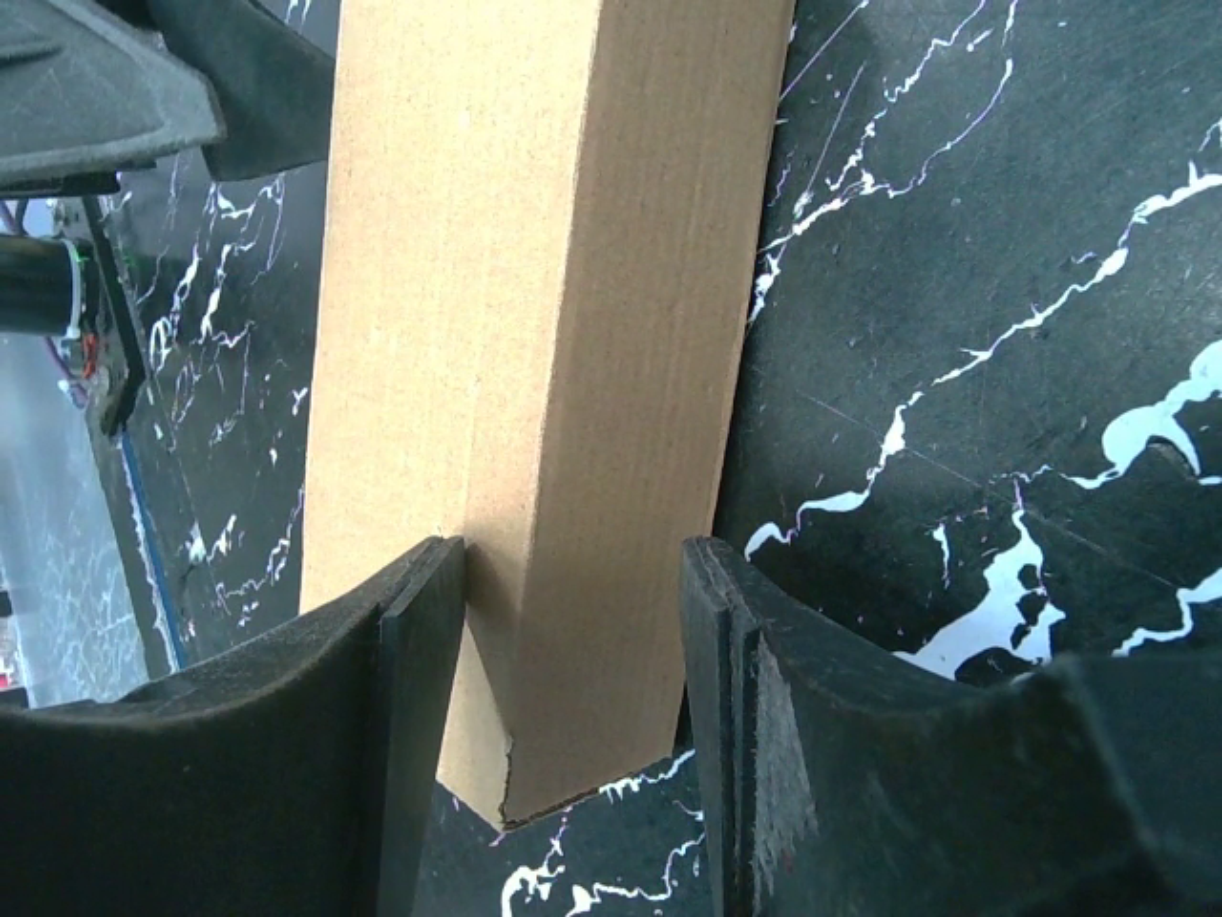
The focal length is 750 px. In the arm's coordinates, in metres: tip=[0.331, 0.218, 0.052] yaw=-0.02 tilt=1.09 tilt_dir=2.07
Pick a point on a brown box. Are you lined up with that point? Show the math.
Brown box: pixel (548, 163)
Going straight down, the gripper lands at: (571, 550)
Offset right in the image ≈ 0.012 m (measured in the arm's xy plane; from this camera angle, the point appears left of the landing spot)
Offset up in the image ≈ 0.068 m
Image right, in the arm's axes = (cos(yaw), sin(yaw)) = (cos(-0.02), sin(-0.02)) = (1.000, -0.020)
Image up, in the arm's axes = (-sin(yaw), cos(yaw)) = (0.020, 1.000)
Move = offset right × image right + offset up × image up = 0.012 × (1.000, -0.020) + 0.068 × (0.020, 1.000) = (0.013, 0.068) m
New position = tip + move = (0.331, 0.218) + (0.013, 0.068) = (0.344, 0.286) m
Distance to move = √(0.013² + 0.068²) = 0.069 m
Lined up (within 0.02 m)? 0.069 ≥ 0.02, so no
